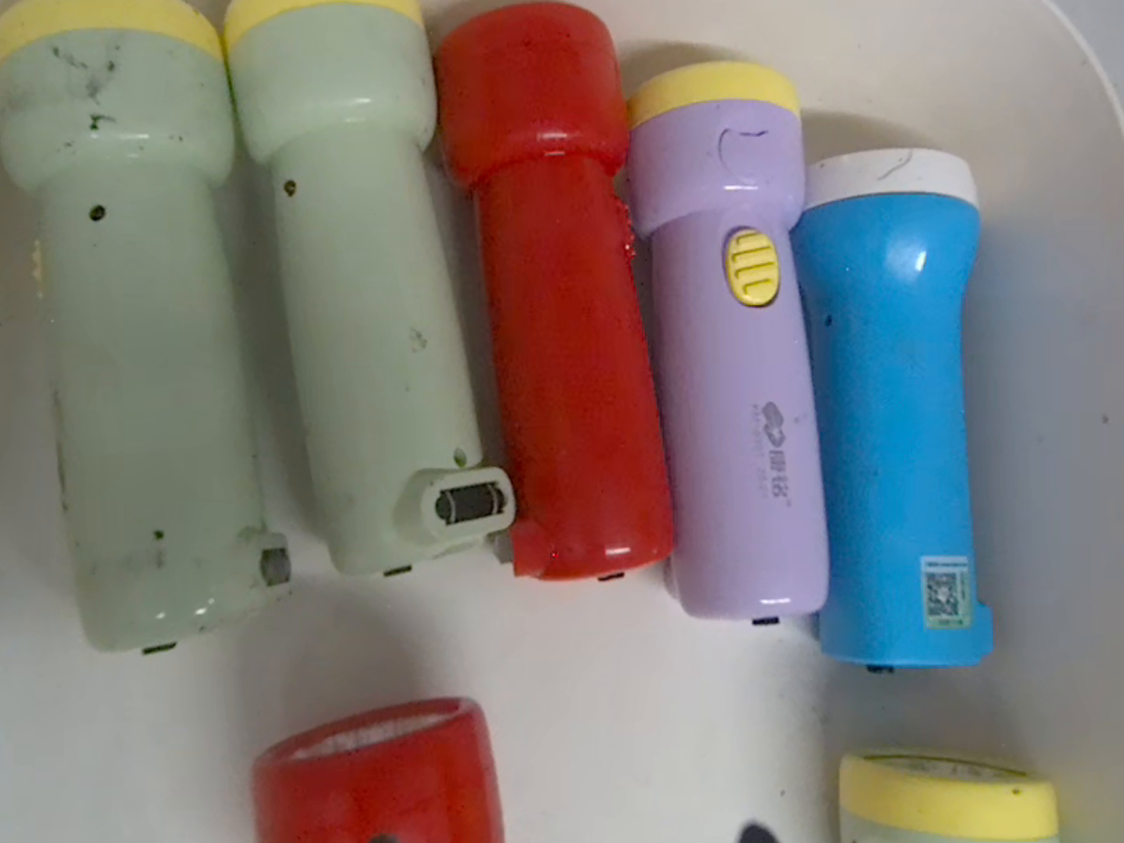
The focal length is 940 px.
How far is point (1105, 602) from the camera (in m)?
0.203
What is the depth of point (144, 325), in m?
0.180
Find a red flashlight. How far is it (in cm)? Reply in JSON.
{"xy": [528, 60], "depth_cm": 21.2}
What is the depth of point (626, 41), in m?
0.234
